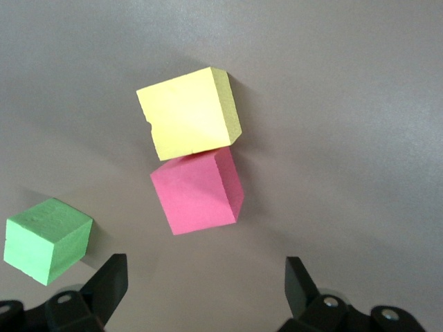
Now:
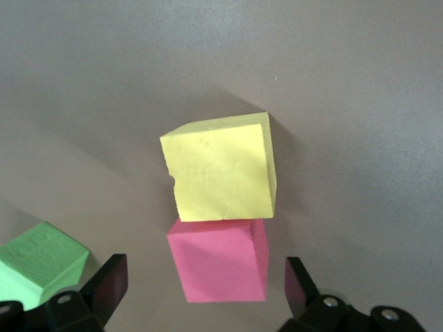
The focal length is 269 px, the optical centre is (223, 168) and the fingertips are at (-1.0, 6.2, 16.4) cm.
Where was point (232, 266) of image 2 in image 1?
[205, 194]
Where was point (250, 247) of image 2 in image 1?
[217, 174]
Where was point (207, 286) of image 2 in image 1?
[187, 216]
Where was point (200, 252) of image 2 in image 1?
[178, 185]
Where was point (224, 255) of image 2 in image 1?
[197, 184]
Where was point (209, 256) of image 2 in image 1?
[186, 188]
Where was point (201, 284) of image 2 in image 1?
[182, 215]
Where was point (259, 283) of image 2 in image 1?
[229, 206]
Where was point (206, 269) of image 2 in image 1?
[185, 200]
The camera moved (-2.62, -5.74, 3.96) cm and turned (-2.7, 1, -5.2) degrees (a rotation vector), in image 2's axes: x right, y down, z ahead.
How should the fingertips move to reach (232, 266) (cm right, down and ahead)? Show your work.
Same point in image 1: (205, 194)
Lens distortion: small
Without the rotation = (205, 194) rotated by (2.7, -1, 5.2) degrees = (199, 179)
Disparity in y = 179 − 266 = -87 px
Pixels from centre = 179 − 168 = 11 px
Depth = (focal length × move down − pixels from centre × move ahead) / disparity = (269 × (-5.74) − 11 × 3.96) / (-87) = (-1544.06 − 43.56) / (-87) = -1587.62 / (-87) = 18.2 cm
Right of the camera = (x − centre x) × depth / focal length = (232 − 223) × 18.2 / 269 = 0.6 cm
Down from the camera = (y − centre y) × depth / focal length = (266 − 168) × 18.2 / 269 = 6.6 cm
From the fingertips = (right, down, depth) − fingertips = (0.6, 6.6, 18.2) − (-1.0, 6.2, 16.4) = (1.6, 0.4, 1.8) cm
Between the fingers? no
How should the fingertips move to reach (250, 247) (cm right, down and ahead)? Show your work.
Same point in image 1: (217, 174)
Lens distortion: small
Without the rotation = (217, 174) rotated by (2.7, -1, 5.2) degrees = (212, 161)
Disparity in y = 161 − 247 = -86 px
Pixels from centre = 161 − 168 = -7 px
Depth = (focal length × move down − pixels from centre × move ahead) / disparity = (269 × (-5.74) − (-7) × 3.96) / (-86) = (-1544.06 − (-27.72)) / (-86) = -1516.34 / (-86) = 17.6 cm
Right of the camera = (x − centre x) × depth / focal length = (250 − 223) × 17.6 / 269 = 1.8 cm
Down from the camera = (y − centre y) × depth / focal length = (247 − 168) × 17.6 / 269 = 5.2 cm
From the fingertips = (right, down, depth) − fingertips = (1.8, 5.2, 17.6) − (-1.0, 6.2, 16.4) = (2.8, -1.0, 1.2) cm
Between the fingers? maybe
